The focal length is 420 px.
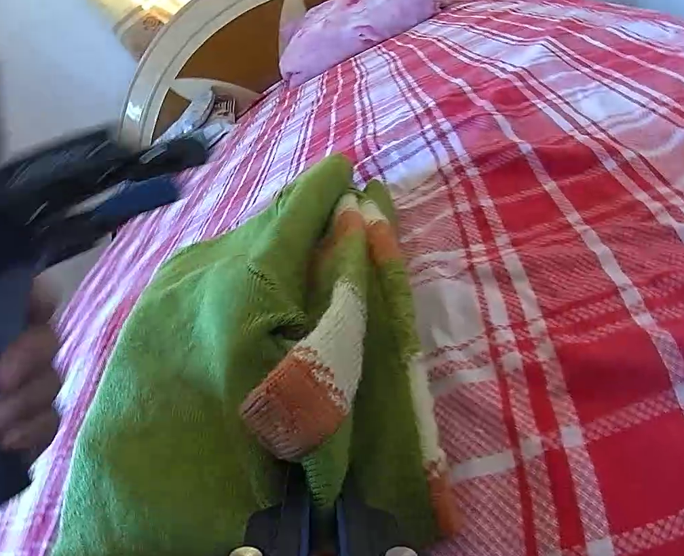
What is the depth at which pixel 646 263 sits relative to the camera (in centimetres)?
13.6

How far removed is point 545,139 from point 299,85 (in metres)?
1.089

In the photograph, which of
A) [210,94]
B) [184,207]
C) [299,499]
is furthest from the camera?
[210,94]

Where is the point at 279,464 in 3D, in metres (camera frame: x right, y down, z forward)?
(-0.017, 0.050, 0.104)

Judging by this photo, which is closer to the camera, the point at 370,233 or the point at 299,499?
the point at 299,499

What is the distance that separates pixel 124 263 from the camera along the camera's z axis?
83.4 cm

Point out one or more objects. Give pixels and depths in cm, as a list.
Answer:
- orange-and-cream cuff (305,392): 10.2 cm

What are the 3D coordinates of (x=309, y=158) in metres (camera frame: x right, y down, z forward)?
(-0.038, -0.150, 0.504)

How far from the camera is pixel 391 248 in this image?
19.1 centimetres

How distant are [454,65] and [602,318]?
0.479 m

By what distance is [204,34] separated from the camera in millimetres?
1420

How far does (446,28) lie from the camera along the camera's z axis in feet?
2.522

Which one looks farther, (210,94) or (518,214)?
(210,94)

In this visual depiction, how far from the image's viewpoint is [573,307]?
5.60 inches

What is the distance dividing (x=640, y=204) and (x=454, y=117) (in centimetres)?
20.6

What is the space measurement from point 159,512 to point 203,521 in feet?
0.060

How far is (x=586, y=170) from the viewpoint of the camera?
20.6 cm

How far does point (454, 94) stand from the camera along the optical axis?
15.16 inches
